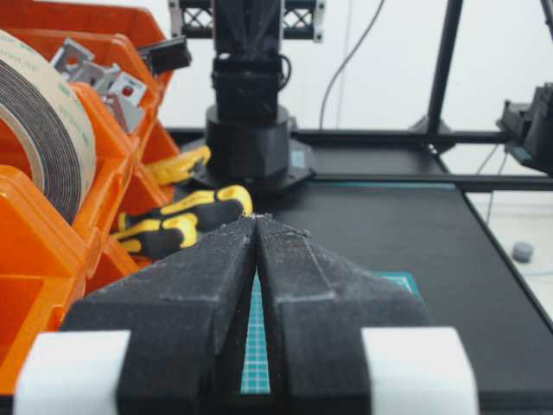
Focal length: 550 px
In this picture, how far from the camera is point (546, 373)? approximately 472 millimeters
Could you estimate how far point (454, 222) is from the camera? approximately 684 millimeters
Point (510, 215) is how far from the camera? approximately 1804 millimeters
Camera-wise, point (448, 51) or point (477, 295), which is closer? point (477, 295)
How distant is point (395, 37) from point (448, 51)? approximately 853 millimeters
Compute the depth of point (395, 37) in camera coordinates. approximately 1655 millimeters
